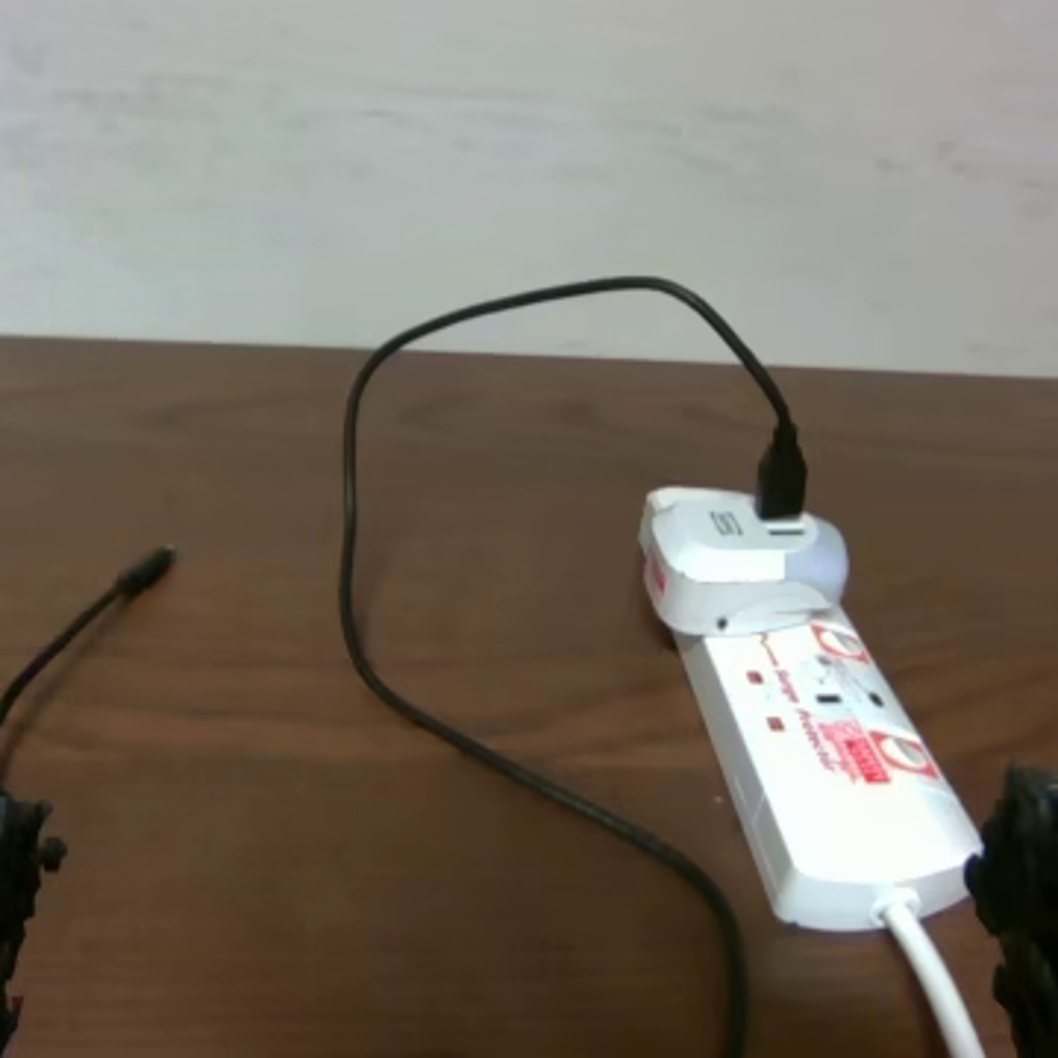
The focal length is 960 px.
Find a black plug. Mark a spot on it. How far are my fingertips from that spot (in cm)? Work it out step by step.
Where the fingertips would meet: at (482, 875), depth ~ 9.5 cm
Black plug: at (783, 468), depth ~ 34.0 cm
Forward = object depth - fingertip depth = 34.0 - 9.5 = 24.5 cm
Right of the fingertips ~ 10.7 cm
Down from the fingertips ~ -5.5 cm
Total distance = sqrt(forward**2 + right**2 + down**2) = sqrt(24.5**2 + 10.7**2 + (-5.5)**2) = 27.3 cm
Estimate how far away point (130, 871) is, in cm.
27.6
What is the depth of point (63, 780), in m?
0.303
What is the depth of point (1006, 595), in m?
0.418
